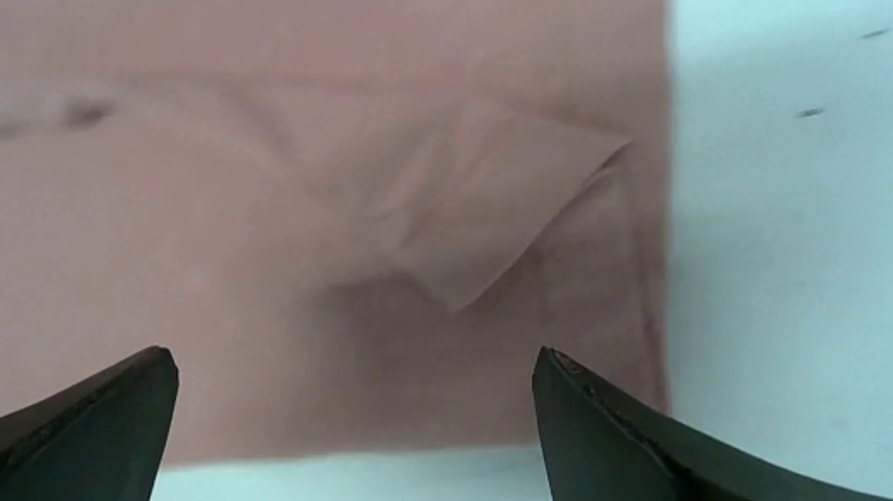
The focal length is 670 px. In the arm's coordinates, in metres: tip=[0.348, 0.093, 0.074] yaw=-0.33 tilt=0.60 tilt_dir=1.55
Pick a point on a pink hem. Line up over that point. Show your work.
Pink hem: pixel (349, 212)
Going straight down, the gripper lands at: (401, 283)
Gap right in the picture ≈ -0.016 m
Gap up in the picture ≈ 0.021 m
Picture right, in the arm's axes = (cos(yaw), sin(yaw)) = (cos(-0.33), sin(-0.33)) = (0.946, -0.324)
Picture up, in the arm's axes = (-sin(yaw), cos(yaw)) = (0.324, 0.946)
Move = gap right · picture right + gap up · picture up = -0.016 · (0.946, -0.324) + 0.021 · (0.324, 0.946) = (-0.008, 0.025) m
Goal = tip + move = (0.348, 0.093) + (-0.008, 0.025) = (0.340, 0.118) m
Distance to move = √((-0.008)² + 0.025²) = 0.026 m
Lined up before moving (within 0.02 m)? 0.026 ≥ 0.02, so no
